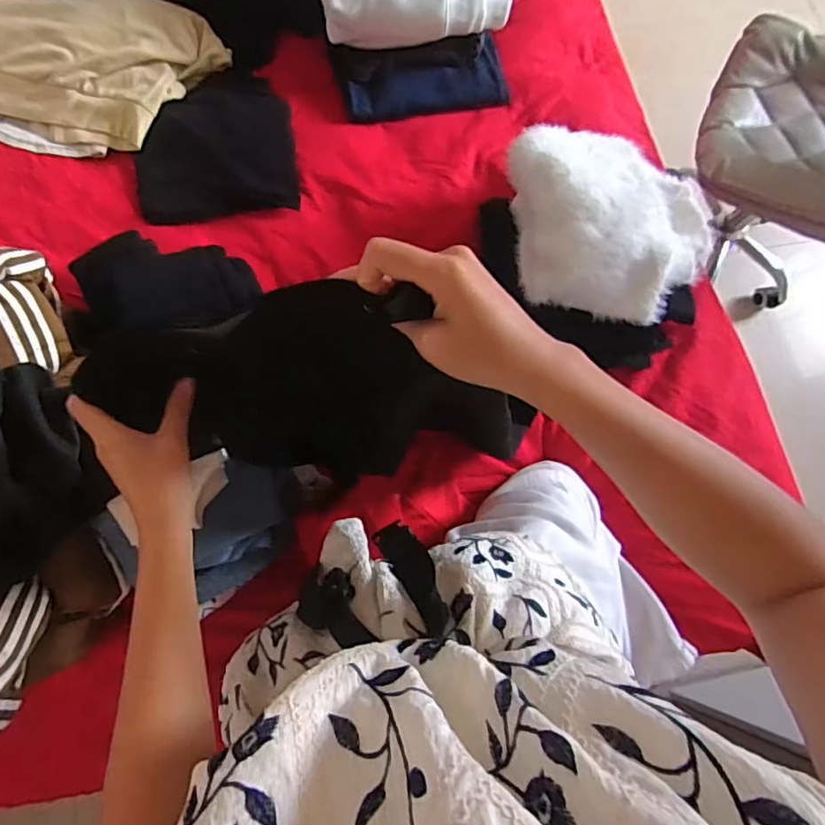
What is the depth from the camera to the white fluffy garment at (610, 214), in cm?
79.3
